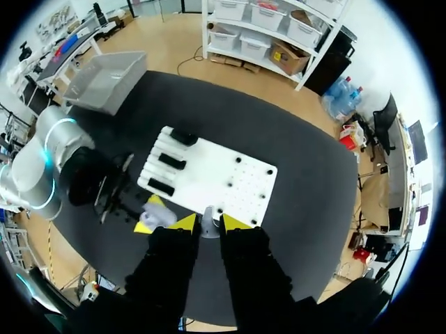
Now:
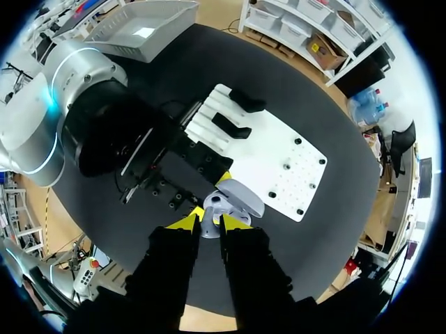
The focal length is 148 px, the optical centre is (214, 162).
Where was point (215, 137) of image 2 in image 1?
[165, 171]
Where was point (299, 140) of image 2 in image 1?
[239, 159]
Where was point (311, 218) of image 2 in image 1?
[272, 226]
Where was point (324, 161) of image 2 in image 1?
[272, 171]
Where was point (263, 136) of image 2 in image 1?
[203, 163]
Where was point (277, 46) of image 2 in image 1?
[242, 64]
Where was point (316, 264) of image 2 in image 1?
[295, 268]
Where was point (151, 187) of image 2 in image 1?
[113, 212]
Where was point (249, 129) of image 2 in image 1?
[184, 162]
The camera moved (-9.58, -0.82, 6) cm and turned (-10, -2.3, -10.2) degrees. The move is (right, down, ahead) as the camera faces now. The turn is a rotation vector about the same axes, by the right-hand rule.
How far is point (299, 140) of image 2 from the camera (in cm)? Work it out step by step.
Match in image 1: (239, 159)
Lens distortion: too large to triangulate
Depth by eye ≈ 25.7 cm
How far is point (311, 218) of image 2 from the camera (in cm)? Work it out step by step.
Match in image 1: (272, 226)
Lens distortion: too large to triangulate
Depth by eye ≈ 26.1 cm
